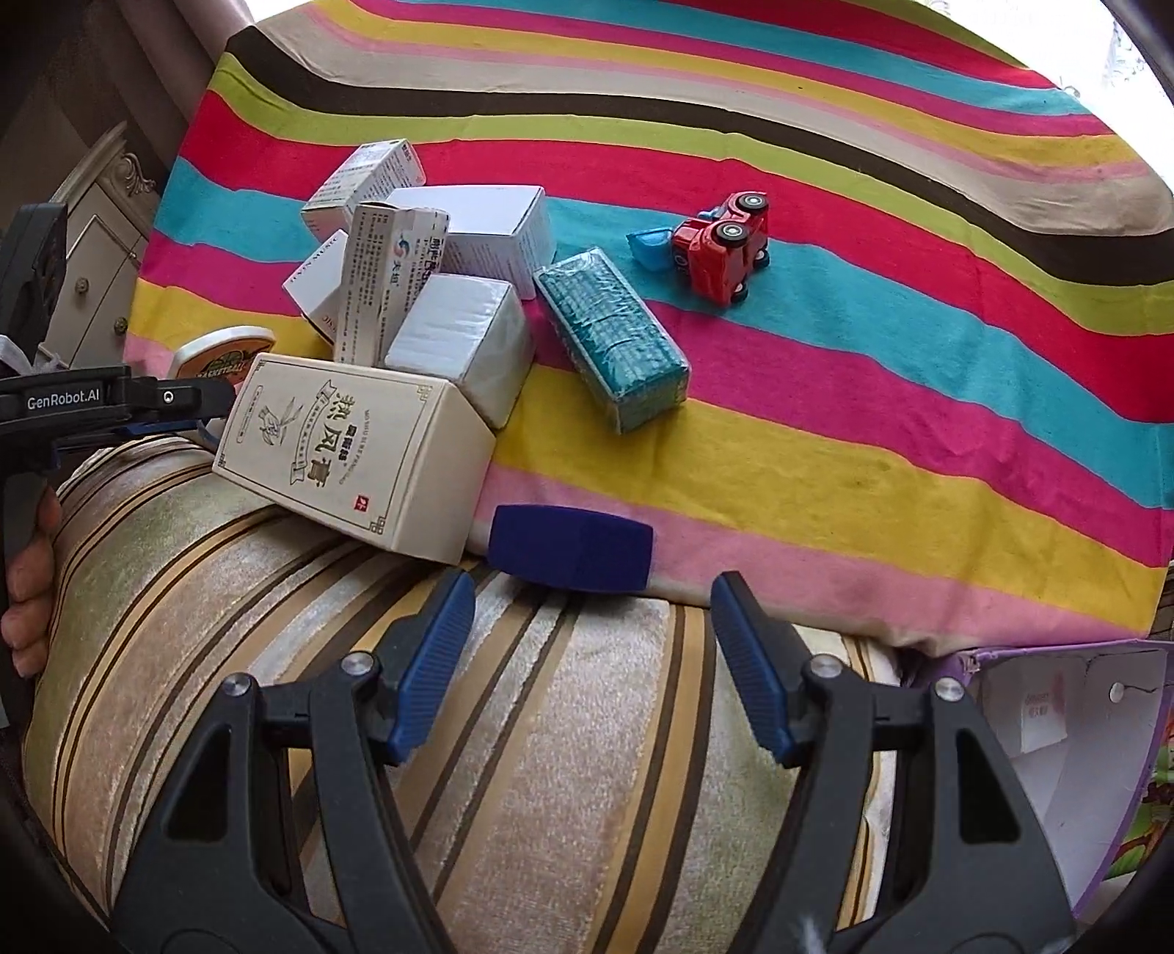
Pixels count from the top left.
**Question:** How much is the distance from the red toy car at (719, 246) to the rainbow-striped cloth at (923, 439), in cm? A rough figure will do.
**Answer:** 12

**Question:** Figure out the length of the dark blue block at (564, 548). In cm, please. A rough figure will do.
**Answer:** 5

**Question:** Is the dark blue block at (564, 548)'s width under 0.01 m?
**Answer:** no

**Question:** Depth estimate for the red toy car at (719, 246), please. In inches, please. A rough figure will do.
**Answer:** 6

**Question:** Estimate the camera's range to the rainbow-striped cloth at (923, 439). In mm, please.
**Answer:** 155

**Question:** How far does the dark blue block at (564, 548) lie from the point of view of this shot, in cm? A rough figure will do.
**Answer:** 13

